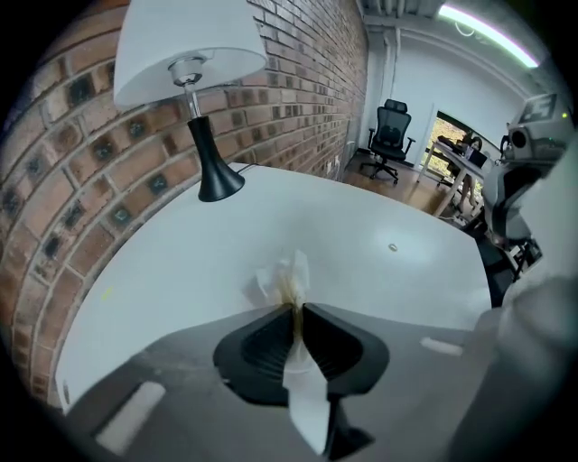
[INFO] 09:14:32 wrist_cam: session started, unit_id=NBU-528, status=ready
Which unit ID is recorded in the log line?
The recorded unit ID is NBU-528.
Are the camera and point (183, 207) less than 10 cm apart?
No.
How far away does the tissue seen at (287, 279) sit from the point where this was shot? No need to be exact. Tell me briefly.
Depth: 13 cm.
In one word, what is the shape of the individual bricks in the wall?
Rectangular
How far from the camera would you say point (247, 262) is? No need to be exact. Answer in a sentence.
The depth is 14 cm.
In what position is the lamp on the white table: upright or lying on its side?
Standing upright
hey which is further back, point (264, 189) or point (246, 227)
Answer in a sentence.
Point (264, 189) is the farther one.
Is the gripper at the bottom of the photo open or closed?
The gripper is closed, with its jaws pinching a thin white material.
